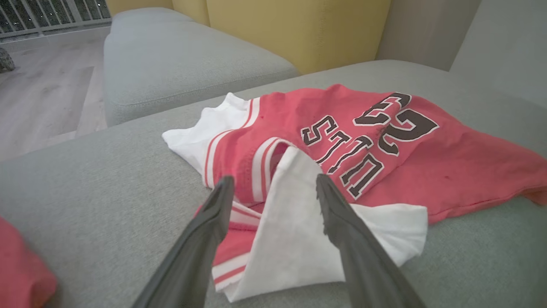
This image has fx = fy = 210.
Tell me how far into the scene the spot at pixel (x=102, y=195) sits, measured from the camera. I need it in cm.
20.4 centimetres

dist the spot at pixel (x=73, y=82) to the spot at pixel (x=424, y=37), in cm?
214.2 centimetres

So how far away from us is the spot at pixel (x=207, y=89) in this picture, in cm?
52.9 centimetres

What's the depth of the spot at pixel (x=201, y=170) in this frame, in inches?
8.8 inches

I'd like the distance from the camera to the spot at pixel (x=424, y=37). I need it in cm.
62.9 centimetres

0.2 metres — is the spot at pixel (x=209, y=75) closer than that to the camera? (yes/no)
no

